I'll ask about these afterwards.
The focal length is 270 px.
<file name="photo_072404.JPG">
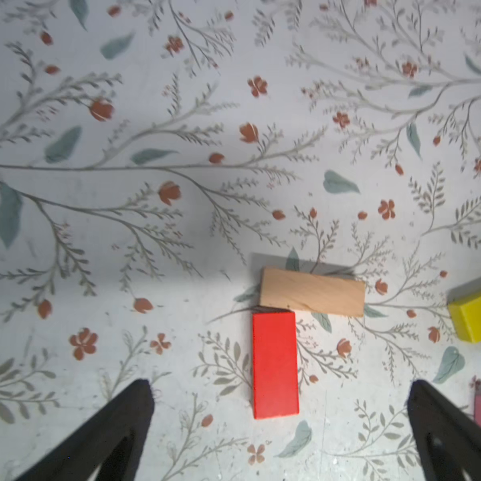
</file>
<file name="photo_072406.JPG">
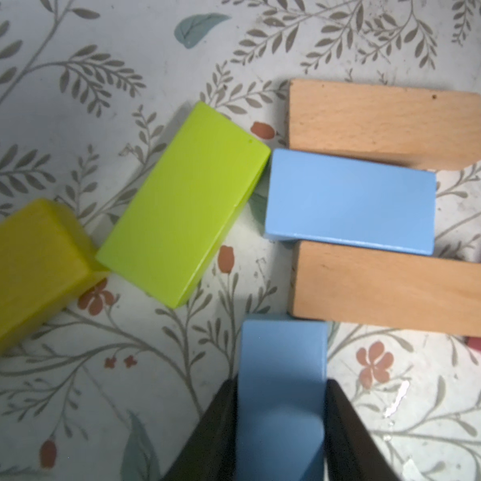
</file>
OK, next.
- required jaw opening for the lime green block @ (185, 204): 31 millimetres.
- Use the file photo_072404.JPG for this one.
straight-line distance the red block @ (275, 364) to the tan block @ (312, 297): 47 millimetres.
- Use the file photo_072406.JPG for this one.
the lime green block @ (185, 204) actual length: 60 millimetres.
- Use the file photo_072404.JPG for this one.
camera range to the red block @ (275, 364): 175 millimetres.
